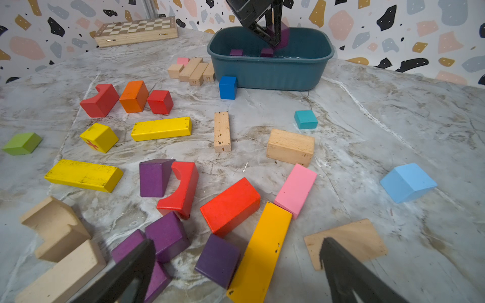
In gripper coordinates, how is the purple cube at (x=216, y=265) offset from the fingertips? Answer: Left: 20 mm, down: 59 mm, forward: 26 mm
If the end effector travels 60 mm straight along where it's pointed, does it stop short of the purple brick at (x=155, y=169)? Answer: Yes
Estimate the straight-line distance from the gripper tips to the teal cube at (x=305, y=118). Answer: 234 mm
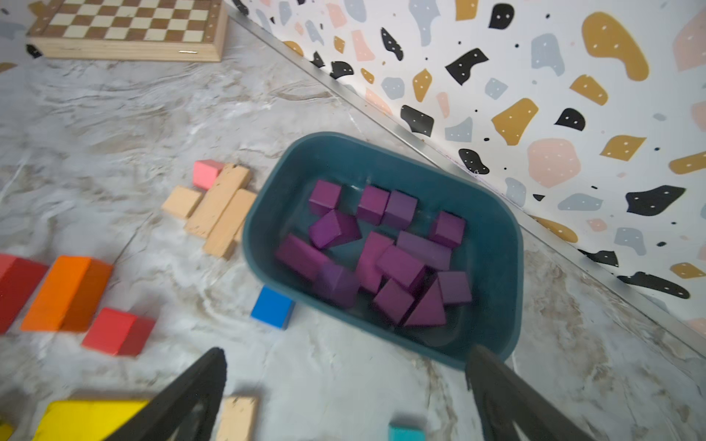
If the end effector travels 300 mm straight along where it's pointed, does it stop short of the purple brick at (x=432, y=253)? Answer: No
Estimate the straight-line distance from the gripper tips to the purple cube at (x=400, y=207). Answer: 198 mm
